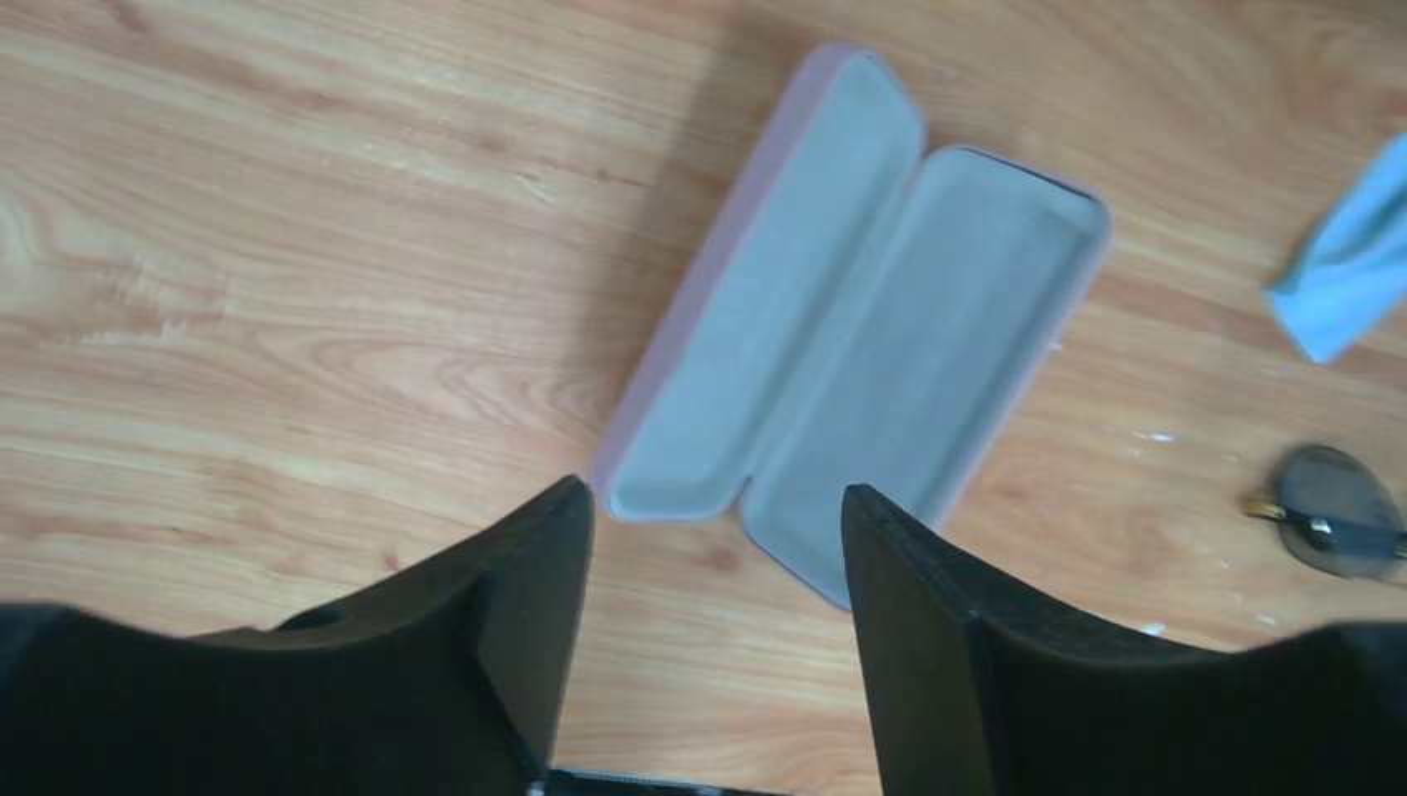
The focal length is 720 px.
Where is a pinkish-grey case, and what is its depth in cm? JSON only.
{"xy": [886, 281], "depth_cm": 26.7}
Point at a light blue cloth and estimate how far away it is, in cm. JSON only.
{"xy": [1341, 289], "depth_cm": 29.6}
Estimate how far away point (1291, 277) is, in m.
0.289
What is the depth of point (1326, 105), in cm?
27.6
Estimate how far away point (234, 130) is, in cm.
22.9
